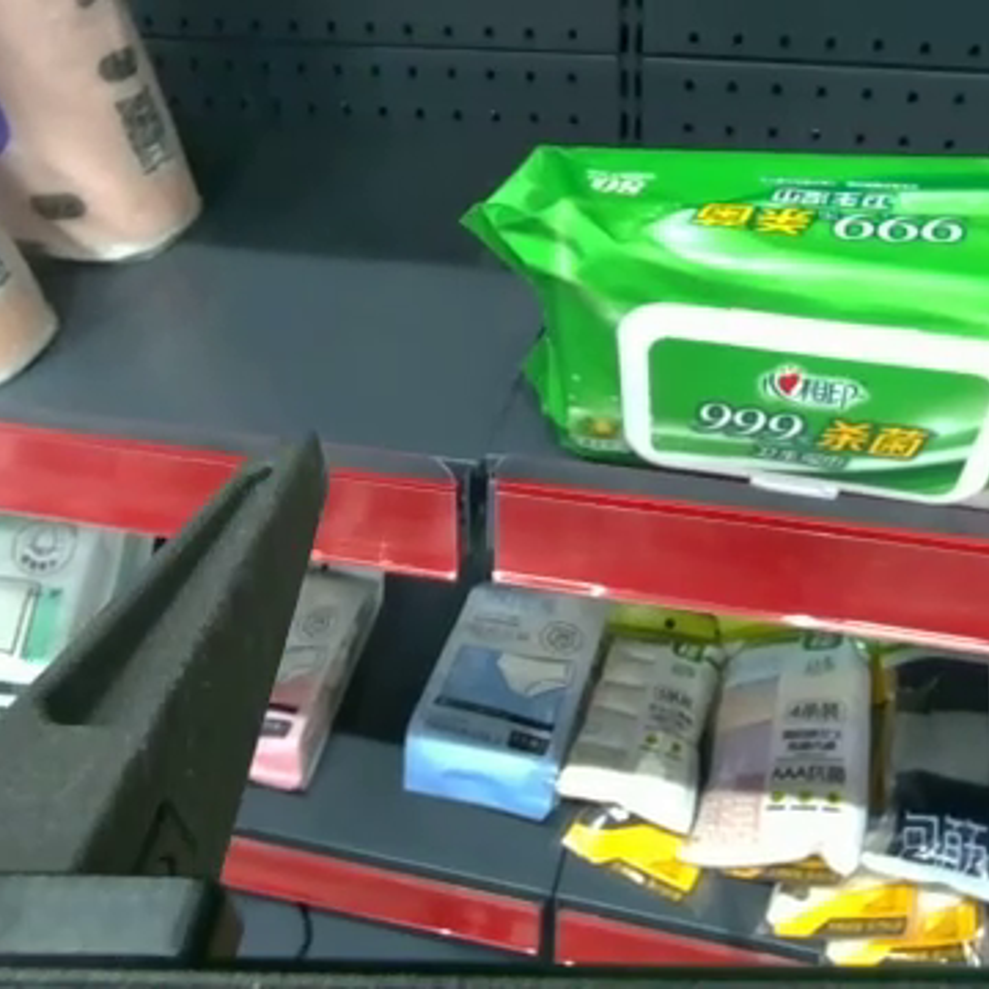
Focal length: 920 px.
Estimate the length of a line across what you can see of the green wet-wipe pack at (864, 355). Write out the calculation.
Actual size ~ 10.4 cm
Opposite edges: (861, 491), (869, 159)
Apparent size = sqrt((869 - 861)**2 + (491 - 159)**2) = 332 px
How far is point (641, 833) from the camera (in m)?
0.653
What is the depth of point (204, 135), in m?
0.563
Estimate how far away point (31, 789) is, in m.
0.075
